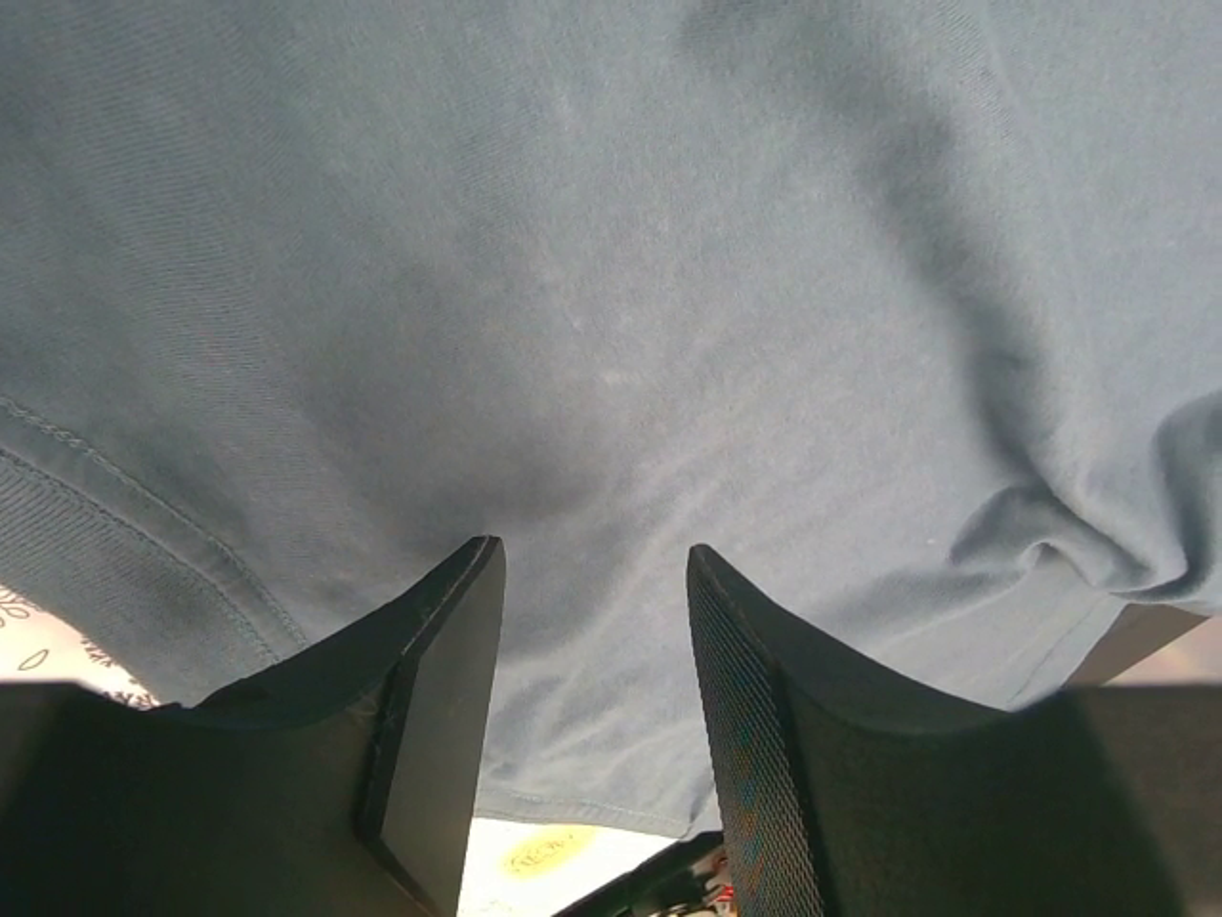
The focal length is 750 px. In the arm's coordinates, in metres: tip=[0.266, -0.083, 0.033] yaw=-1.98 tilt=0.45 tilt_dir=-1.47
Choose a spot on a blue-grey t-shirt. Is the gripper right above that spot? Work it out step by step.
Blue-grey t-shirt: at (829, 291)
Going straight down, the gripper lands at: (551, 490)
Gap right in the picture ≈ 0.063 m
Gap up in the picture ≈ 0.037 m
Picture right, in the arm's axes = (cos(yaw), sin(yaw)) = (cos(-1.98), sin(-1.98)) = (-0.398, -0.917)
Picture up, in the arm's axes = (-sin(yaw), cos(yaw)) = (0.917, -0.398)
Move = gap right × picture right + gap up × picture up = 0.063 × (-0.398, -0.917) + 0.037 × (0.917, -0.398) = (0.009, -0.072) m
New position = tip + move = (0.266, -0.083) + (0.009, -0.072) = (0.275, -0.155) m
Length of the move = √(0.009² + (-0.072)²) = 0.073 m
Lined up (within 0.02 m)? 0.073 ≥ 0.02, so no
